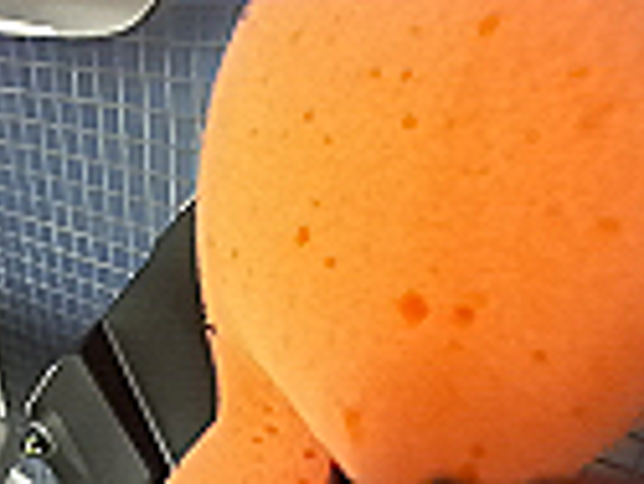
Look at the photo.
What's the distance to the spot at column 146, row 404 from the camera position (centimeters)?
55.9
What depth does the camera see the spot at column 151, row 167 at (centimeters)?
76.4
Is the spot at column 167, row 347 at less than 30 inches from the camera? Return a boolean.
True
